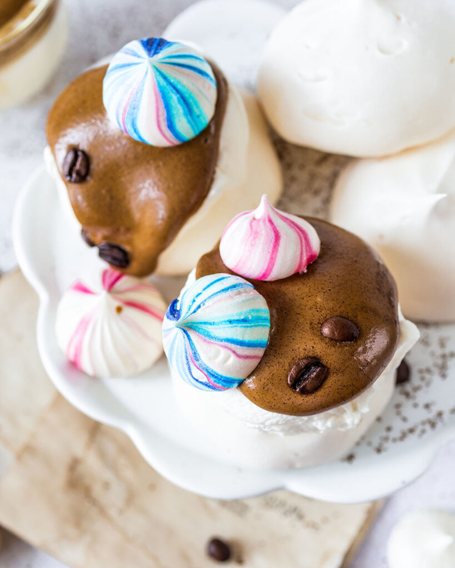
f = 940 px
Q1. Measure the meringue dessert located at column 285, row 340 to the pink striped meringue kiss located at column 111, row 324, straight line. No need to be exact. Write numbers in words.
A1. three inches

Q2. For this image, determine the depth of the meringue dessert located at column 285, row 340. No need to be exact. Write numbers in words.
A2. nine inches

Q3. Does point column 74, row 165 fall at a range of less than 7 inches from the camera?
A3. no

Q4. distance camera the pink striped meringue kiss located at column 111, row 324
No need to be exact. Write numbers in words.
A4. eleven inches

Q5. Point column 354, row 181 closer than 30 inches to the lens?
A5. yes

